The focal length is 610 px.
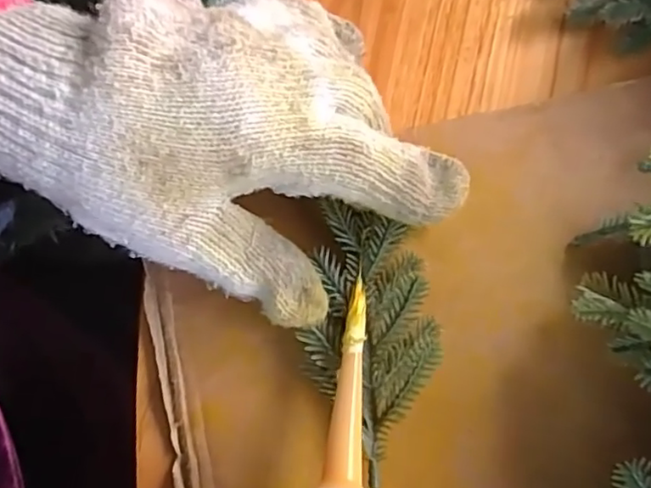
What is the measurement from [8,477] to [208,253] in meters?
0.13

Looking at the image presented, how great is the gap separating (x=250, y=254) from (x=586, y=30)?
20.0cm

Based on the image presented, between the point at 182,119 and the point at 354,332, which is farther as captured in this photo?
the point at 354,332

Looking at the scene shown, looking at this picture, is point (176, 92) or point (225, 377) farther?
point (225, 377)

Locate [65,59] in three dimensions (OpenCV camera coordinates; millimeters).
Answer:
(-79, -55, 184)

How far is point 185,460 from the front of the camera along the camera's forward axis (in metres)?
0.21

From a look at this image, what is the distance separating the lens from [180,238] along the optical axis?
0.20 meters

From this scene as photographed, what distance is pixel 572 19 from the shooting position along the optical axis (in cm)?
29.8

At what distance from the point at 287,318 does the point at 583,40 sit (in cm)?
19.8

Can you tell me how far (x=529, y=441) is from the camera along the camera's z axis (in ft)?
0.71

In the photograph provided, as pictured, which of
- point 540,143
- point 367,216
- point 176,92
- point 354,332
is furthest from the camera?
point 540,143

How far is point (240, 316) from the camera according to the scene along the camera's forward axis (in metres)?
0.23

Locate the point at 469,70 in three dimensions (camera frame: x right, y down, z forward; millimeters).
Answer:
(65, -79, 287)

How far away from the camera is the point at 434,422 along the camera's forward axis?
0.715 feet

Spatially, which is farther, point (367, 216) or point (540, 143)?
point (540, 143)

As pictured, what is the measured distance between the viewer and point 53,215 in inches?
12.44

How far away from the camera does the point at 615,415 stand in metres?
0.22

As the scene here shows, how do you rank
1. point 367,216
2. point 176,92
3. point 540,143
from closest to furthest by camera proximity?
1. point 176,92
2. point 367,216
3. point 540,143

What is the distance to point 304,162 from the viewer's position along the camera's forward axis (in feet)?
0.63

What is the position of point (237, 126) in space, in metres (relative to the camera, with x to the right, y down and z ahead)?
(-0.027, -0.035, 0.182)

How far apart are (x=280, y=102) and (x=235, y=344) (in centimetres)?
9.4

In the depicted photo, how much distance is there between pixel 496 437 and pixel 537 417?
17 millimetres
